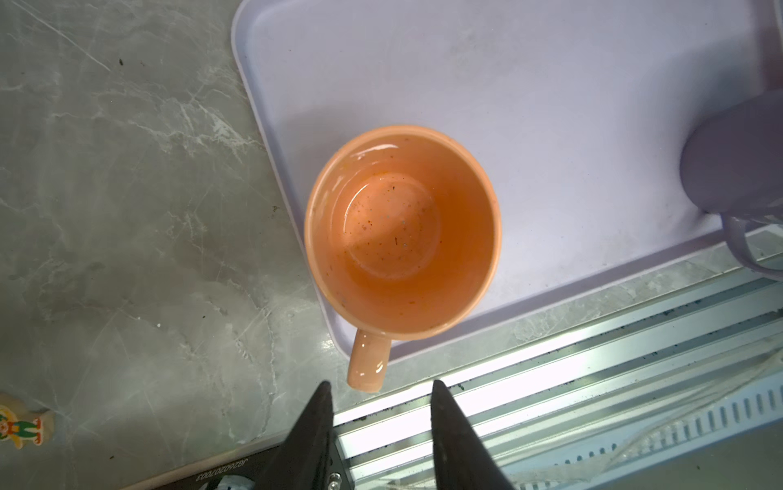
How far does the TCP still need to travel forward to reach the level of the orange cup located at x=403, y=217? No need to be exact. Say it as you would aloud.
Thirteen centimetres
Does the robot need to move its hand up or down, as its camera sees things, to point at the orange cup located at x=403, y=217?
Up
